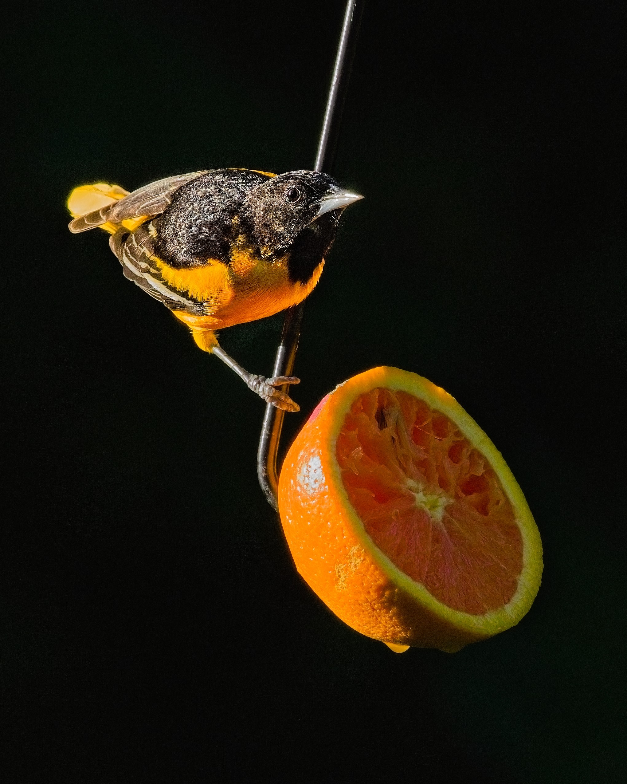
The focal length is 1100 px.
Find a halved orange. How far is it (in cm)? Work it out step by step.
Location: (408, 515)
Opposite edges: (326, 397), (491, 635)
Size in the image = √((491 - 326)² + (635 - 397)²) = 290 px
True size ≈ 7.3 cm
Depth = focal length × true size / size in the image = 1100 × 7.3 / 290 = 27.7 cm
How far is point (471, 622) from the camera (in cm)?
27.1
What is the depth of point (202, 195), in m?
0.333
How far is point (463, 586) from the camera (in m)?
0.281
